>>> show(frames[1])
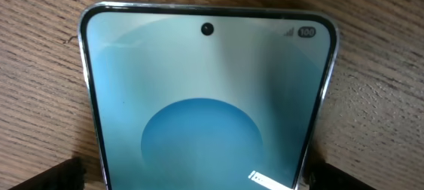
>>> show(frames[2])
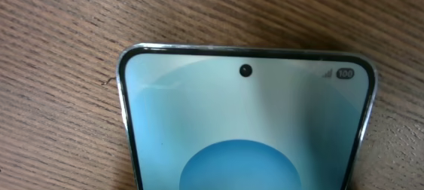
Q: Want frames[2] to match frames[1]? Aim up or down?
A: down
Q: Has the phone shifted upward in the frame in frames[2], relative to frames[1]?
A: no
